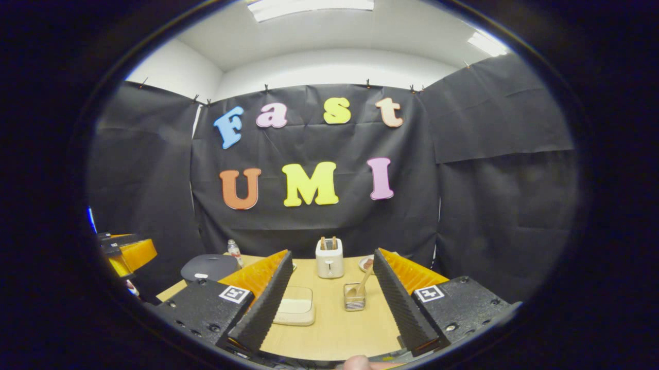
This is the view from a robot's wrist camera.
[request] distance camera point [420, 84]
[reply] 126.3 centimeters.
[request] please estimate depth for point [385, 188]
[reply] 109.3 centimeters.
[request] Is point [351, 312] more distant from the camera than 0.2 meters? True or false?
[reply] True.
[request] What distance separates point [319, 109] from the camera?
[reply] 114.3 centimeters.
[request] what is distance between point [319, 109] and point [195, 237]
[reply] 145.1 centimeters.
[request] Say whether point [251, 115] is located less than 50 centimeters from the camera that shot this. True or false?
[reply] False.
